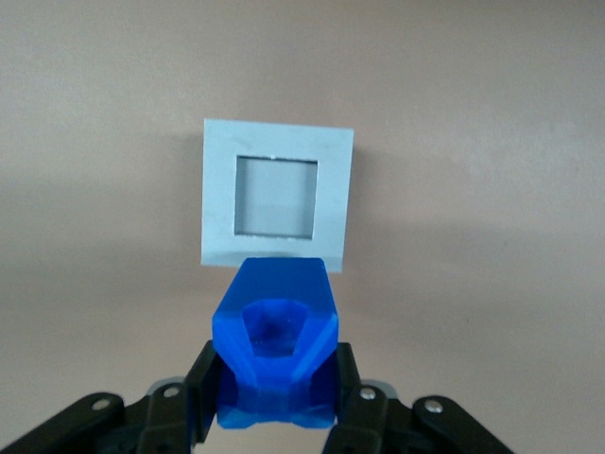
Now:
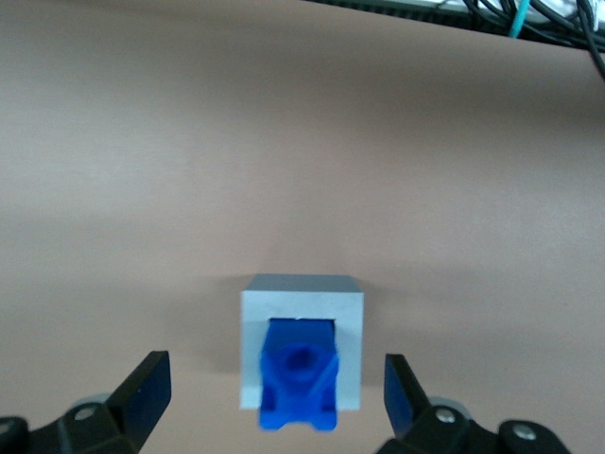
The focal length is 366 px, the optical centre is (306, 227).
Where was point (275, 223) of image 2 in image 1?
[250, 68]
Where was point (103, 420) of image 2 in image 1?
on the gripper
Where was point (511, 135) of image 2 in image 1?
out of view
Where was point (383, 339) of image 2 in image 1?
[376, 212]
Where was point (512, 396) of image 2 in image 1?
[518, 280]
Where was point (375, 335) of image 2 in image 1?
[368, 207]
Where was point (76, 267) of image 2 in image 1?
out of view
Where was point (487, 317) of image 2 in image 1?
[497, 189]
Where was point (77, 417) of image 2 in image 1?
on the gripper
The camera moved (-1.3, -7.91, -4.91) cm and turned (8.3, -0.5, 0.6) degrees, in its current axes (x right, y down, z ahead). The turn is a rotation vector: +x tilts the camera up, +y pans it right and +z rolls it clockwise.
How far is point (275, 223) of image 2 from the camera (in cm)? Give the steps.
Match in image 1: (250, 68)
Lens distortion: small
Corrected for the turn = (250, 68) rotated by (-8.3, 0.5, -0.6) degrees = (255, 128)
Parallax in y = 128 - 223 = -95 px
Pixels from centre = 128 - 227 = -99 px
Depth = (focal length * move down - pixels from centre * move ahead) / parallax = (366 * (-7.91) - (-99) * (-4.91)) / (-95) = (-2895.06 - 486.09) / (-95) = -3381.15 / (-95) = 35.6 cm
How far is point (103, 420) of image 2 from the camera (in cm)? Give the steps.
Match in image 1: it moves with the camera, so can't triangulate
Estimated depth: about 9.3 cm
